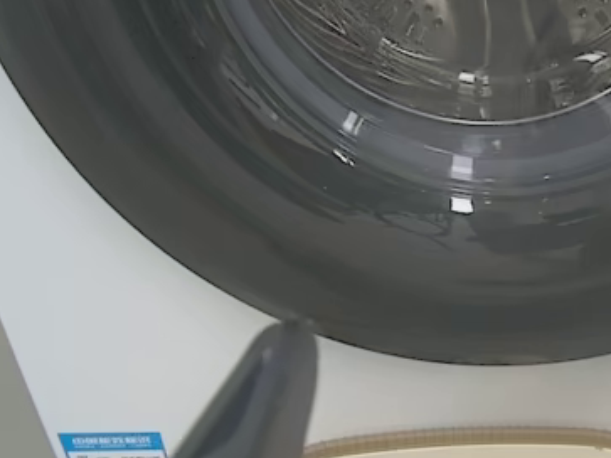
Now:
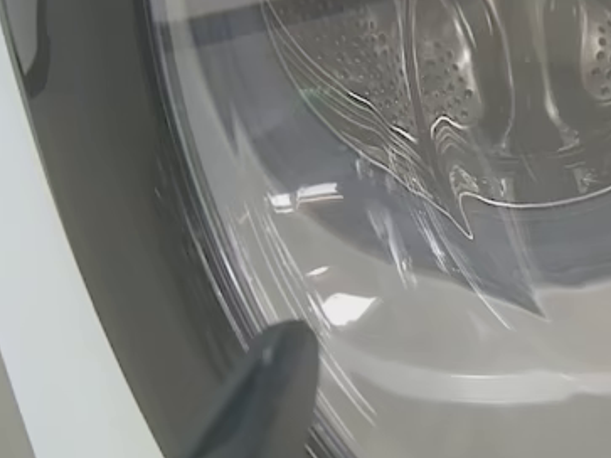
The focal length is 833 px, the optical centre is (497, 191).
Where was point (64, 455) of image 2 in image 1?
[59, 389]
